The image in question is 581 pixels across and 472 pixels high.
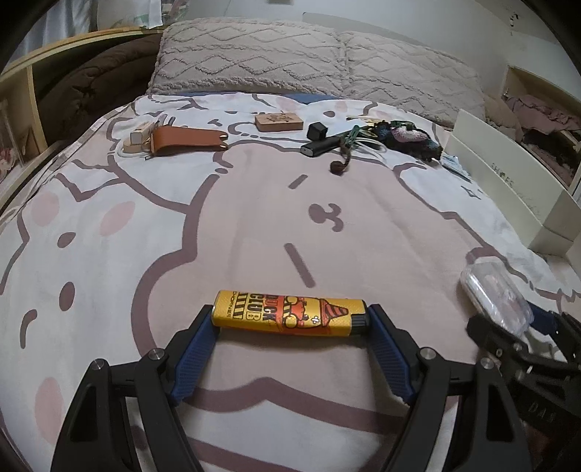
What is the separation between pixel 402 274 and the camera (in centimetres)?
14.6

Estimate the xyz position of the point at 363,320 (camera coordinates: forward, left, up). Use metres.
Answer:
(0.100, -0.035, -0.040)

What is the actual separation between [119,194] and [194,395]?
0.662ft

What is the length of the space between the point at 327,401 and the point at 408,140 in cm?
35.7

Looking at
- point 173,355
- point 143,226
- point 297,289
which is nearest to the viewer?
point 173,355

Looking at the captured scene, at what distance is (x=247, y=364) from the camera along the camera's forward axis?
97mm

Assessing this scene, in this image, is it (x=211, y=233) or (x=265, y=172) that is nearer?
(x=211, y=233)

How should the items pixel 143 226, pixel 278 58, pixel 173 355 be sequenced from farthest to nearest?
pixel 278 58
pixel 143 226
pixel 173 355

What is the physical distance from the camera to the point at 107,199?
173 millimetres

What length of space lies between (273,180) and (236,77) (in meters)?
0.556

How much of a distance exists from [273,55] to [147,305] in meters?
0.750

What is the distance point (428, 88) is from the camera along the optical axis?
0.592m

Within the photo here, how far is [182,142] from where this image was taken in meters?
0.246

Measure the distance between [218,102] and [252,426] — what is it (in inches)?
21.05

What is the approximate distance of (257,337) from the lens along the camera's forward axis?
10.8cm

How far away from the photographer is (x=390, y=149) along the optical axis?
1.050ft

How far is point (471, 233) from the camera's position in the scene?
0.617ft

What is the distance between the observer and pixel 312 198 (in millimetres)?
202

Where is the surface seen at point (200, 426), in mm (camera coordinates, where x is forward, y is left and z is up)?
(70, 42, -86)

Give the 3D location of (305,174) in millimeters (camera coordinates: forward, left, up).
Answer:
(235, -16, 66)

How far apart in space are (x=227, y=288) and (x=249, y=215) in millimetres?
68

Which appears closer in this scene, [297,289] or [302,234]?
[297,289]

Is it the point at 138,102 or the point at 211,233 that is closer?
the point at 211,233
